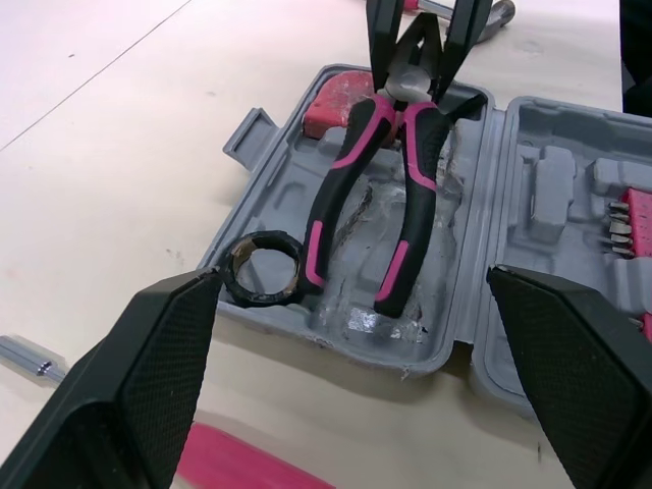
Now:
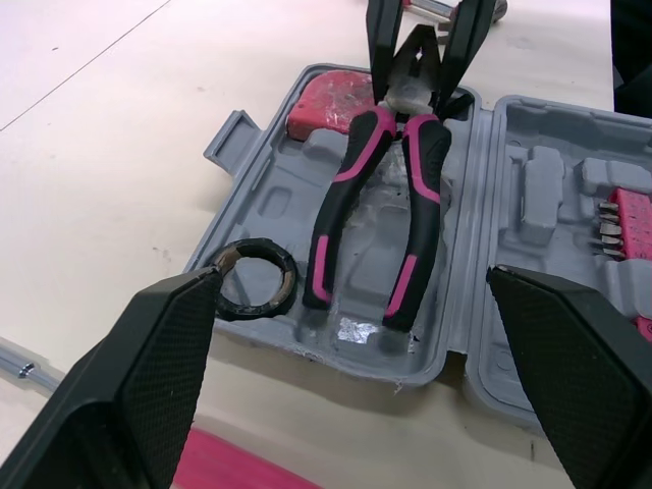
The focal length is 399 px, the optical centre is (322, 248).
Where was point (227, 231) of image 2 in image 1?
[244, 223]
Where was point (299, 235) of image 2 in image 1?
hidden
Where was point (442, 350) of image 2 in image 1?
[449, 340]
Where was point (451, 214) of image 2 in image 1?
[462, 211]
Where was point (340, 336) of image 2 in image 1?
[350, 326]
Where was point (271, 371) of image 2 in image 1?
[283, 357]
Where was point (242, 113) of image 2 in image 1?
[261, 111]
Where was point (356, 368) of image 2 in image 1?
[365, 355]
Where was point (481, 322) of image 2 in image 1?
[488, 314]
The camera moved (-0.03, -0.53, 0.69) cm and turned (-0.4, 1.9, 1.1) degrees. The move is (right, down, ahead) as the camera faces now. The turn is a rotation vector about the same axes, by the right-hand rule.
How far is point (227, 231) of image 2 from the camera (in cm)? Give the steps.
Same point in image 1: (244, 223)
Lens distortion: small
Without the rotation = (244, 223) rotated by (0.4, -1.9, -1.1) degrees = (230, 222)
Shift in y = 222 - 231 = -9 px, too small to triangulate
Depth by eye: about 20.6 cm
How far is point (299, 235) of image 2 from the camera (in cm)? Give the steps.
Same point in image 1: hidden, so can't triangulate
Depth by eye: about 21.7 cm
